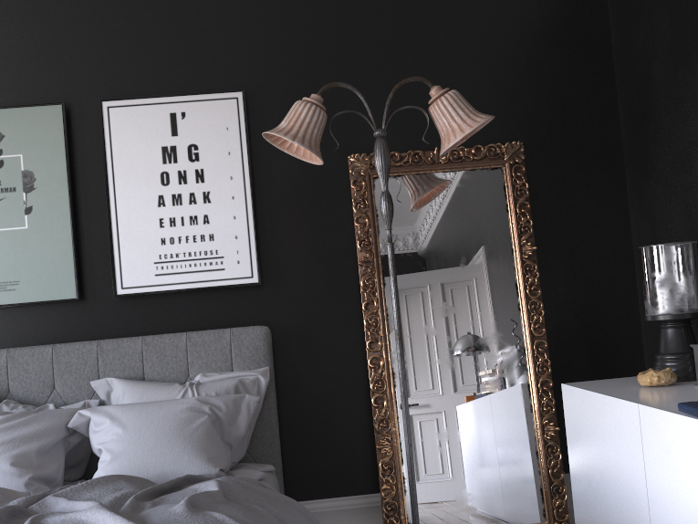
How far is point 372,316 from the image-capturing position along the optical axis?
171 inches

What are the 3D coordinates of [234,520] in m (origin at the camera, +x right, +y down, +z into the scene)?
(-0.39, 0.88, 2.73)

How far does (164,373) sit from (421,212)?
1.62 m

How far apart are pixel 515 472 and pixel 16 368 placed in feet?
8.74

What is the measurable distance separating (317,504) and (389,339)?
3.21 ft

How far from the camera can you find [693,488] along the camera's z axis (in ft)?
8.64

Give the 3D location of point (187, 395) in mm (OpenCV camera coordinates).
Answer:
(-803, 665, 4019)

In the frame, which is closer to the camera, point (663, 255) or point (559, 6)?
point (663, 255)

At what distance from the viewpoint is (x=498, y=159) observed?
14.8ft

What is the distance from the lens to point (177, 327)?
173 inches

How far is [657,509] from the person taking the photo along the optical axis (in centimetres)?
293

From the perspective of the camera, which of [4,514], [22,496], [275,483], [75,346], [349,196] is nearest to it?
[4,514]

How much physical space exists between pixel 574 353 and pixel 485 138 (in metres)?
1.31

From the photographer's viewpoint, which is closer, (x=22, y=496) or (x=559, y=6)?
(x=22, y=496)

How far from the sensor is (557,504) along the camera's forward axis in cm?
423

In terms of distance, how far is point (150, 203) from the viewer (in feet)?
14.4

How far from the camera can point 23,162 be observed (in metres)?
4.37

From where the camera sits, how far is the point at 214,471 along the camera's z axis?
141 inches

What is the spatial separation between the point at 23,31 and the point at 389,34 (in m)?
2.01

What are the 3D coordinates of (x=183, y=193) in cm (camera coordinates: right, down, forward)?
(-89, -37, 440)

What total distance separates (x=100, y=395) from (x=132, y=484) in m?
0.97

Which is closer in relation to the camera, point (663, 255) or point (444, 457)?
point (663, 255)

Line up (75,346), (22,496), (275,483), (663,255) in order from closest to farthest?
(22,496) < (663,255) < (275,483) < (75,346)
